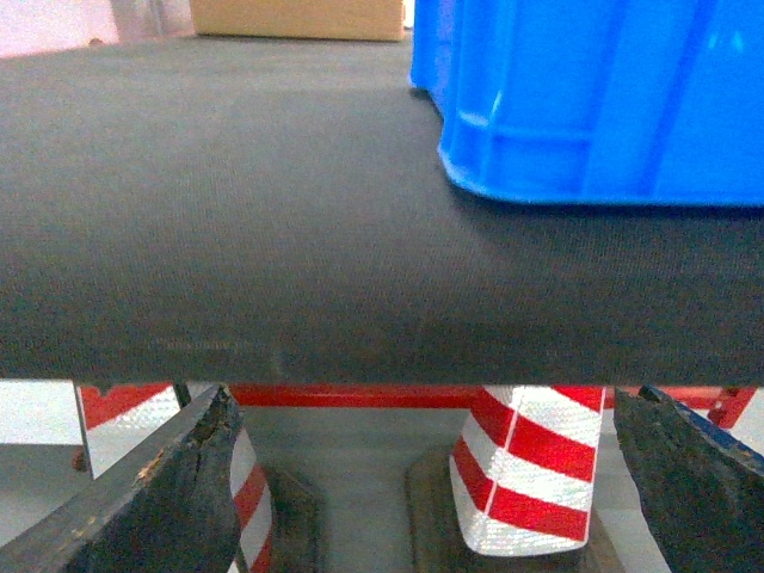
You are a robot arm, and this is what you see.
Sideways, where's the small blue bin compared to the fingertips?
Roughly 6.3 cm right for the small blue bin.

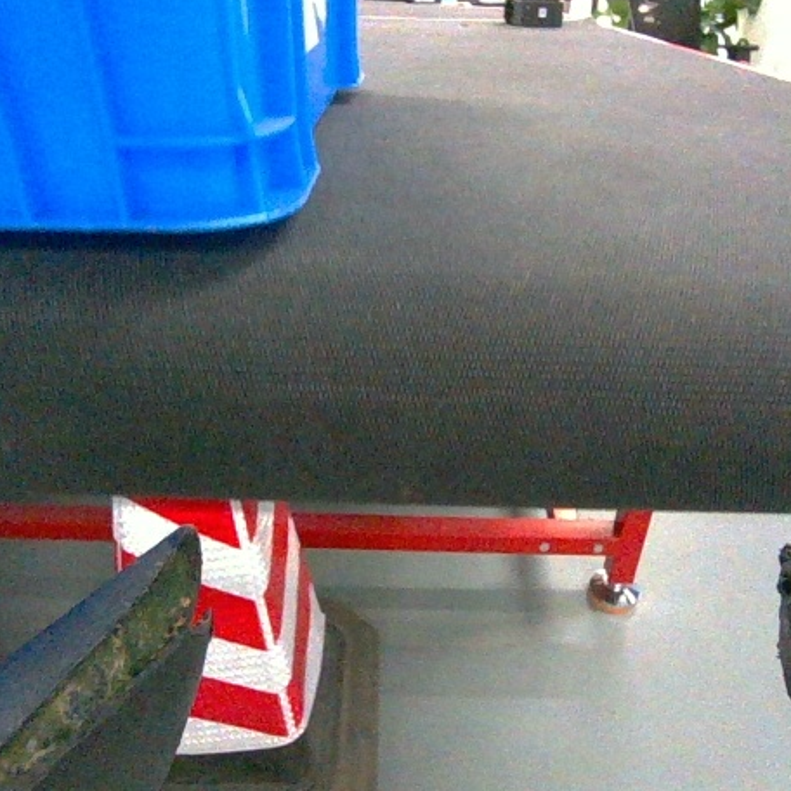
Sideways, where's the large blue crate at x=56, y=92 compared to the fingertips?
Roughly 10.8 cm left for the large blue crate at x=56, y=92.

